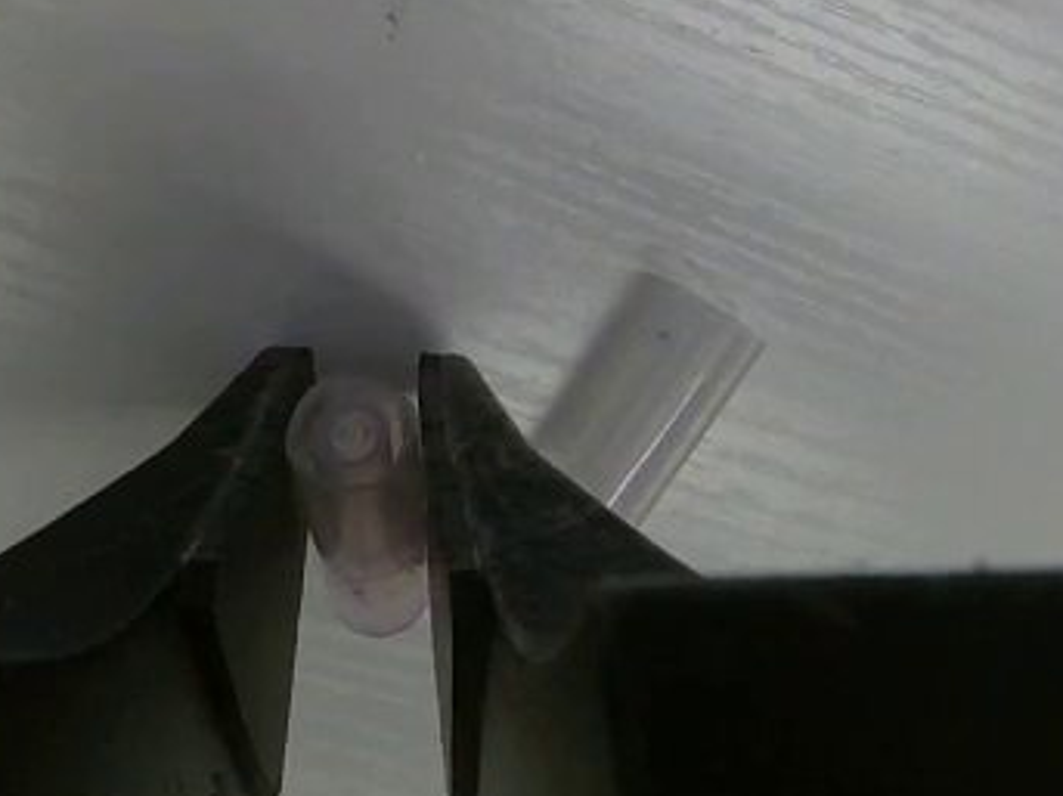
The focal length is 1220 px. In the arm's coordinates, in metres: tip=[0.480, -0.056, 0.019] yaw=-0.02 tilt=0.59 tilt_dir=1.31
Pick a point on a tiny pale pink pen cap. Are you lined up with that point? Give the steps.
Tiny pale pink pen cap: pixel (357, 497)
Spot straight below the gripper: (364, 372)
Gap right in the picture ≈ -0.004 m
Gap up in the picture ≈ -0.005 m
Picture right, in the arm's axes = (cos(yaw), sin(yaw)) = (cos(-0.02), sin(-0.02)) = (1.000, -0.020)
Picture up, in the arm's axes = (-sin(yaw), cos(yaw)) = (0.020, 1.000)
Move = gap right × picture right + gap up × picture up = -0.004 × (1.000, -0.020) + (-0.005) × (0.020, 1.000) = (-0.004, -0.005) m
New position = tip + move = (0.480, -0.056) + (-0.004, -0.005) = (0.476, -0.061) m
Distance to move = √((-0.004)² + (-0.005)²) = 0.006 m
Lined up (within 0.02 m)? 0.006 < 0.02, so yes
